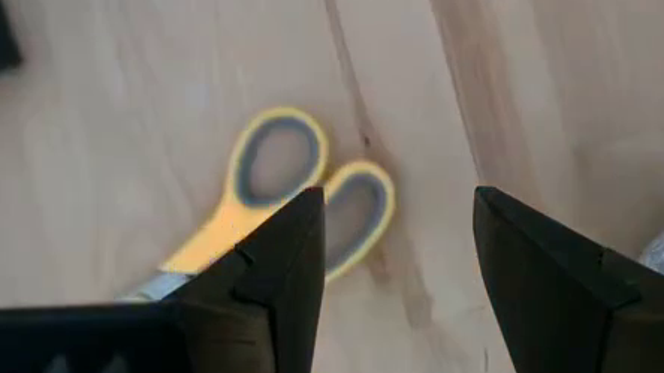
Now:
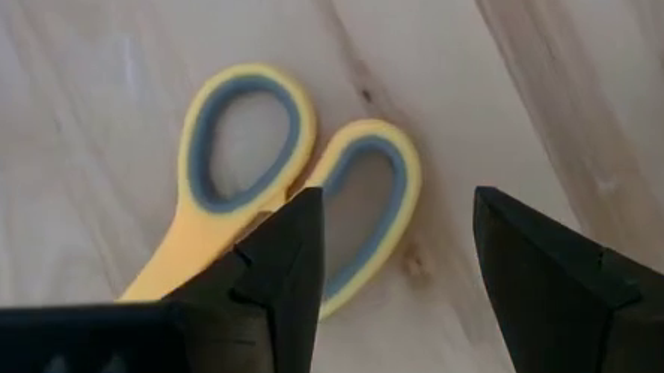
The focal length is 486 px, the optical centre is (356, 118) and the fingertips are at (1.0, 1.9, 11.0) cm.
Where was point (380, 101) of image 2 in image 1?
[376, 145]
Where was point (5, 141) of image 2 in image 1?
[103, 131]
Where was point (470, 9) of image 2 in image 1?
[449, 92]
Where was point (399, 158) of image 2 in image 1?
[382, 190]
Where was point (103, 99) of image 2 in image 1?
[180, 113]
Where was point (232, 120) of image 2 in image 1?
[271, 144]
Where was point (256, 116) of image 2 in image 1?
[288, 143]
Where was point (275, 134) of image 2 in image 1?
[299, 158]
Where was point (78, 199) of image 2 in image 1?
[151, 183]
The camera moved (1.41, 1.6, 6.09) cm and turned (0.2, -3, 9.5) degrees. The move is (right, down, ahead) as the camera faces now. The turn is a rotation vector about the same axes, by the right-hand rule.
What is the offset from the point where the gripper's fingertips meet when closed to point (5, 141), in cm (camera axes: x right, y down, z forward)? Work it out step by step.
Match in image 1: (103, 131)
Lens distortion: small
Corrected for the turn = (103, 131) rotated by (-0.2, 3, -9.5) degrees = (140, 171)
Shift in x = 140 - 5 = 135 px
Pixels from centre = 140 - 356 = -216 px
Depth = (focal length * move right - pixels from centre * move ahead) / shift = (486 * 1.41 - (-216) * 6.09) / 135 = (685.26 - (-1315.44)) / 135 = 2000.7 / 135 = 14.8 cm
Right of the camera ≈ -10.9 cm
Down from the camera ≈ 0.7 cm
Offset = (right, down, depth) - fingertips = (-10.9, 0.7, 14.8) - (1.0, 1.9, 11.0) = (-11.9, -1.2, 3.8) cm
Would the fingertips close on that exact spot? no
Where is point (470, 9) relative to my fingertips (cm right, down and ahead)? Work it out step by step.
Match in image 1: (449, 92)
Lens distortion: small
Corrected for the turn = (449, 92) rotated by (-0.2, 3, -9.5) degrees = (470, 76)
Shift in y = 76 - 9 = 67 px
Pixels from centre = 76 - 118 = -42 px
Depth = (focal length * move down - pixels from centre * move ahead) / shift = (486 * 1.6 - (-42) * 6.09) / 67 = (777.6 - (-255.78)) / 67 = 1033.38 / 67 = 15.4 cm
Right of the camera = (x - centre x) * depth / focal length = (470 - 356) * 15.4 / 486 = 3.6 cm
Down from the camera = (y - centre y) * depth / focal length = (9 - 118) * 15.4 / 486 = -3.5 cm
Offset = (right, down, depth) - fingertips = (3.6, -3.5, 15.4) - (1.0, 1.9, 11.0) = (2.6, -5.4, 4.4) cm
Would the fingertips close on that exact spot? no
